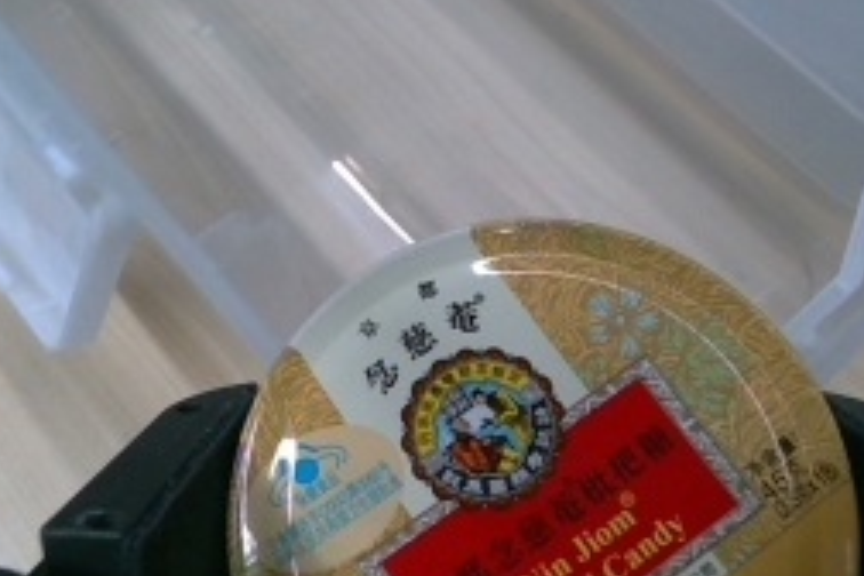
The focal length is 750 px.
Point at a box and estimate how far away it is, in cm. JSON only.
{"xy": [793, 114], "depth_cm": 29.5}
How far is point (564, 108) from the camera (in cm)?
28.9
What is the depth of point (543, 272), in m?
0.076
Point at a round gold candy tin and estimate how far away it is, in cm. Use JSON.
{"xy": [546, 519], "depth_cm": 7.1}
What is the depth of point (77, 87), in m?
0.280
